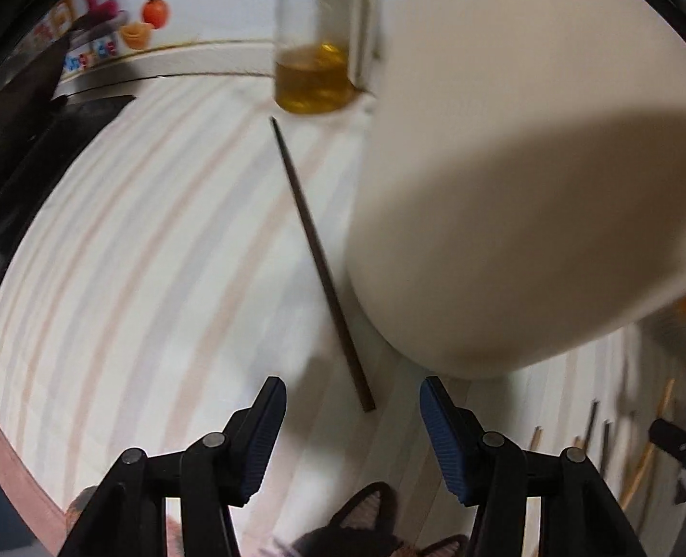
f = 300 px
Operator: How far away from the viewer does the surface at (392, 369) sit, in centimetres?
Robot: about 15.7 cm
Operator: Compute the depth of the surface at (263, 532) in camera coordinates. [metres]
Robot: about 0.107 m
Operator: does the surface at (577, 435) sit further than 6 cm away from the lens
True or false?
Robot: true
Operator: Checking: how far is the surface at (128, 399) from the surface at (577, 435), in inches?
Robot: about 11.8 in
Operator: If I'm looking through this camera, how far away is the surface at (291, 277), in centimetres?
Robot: about 17.1 cm
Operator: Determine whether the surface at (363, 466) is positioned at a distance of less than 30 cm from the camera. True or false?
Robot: true
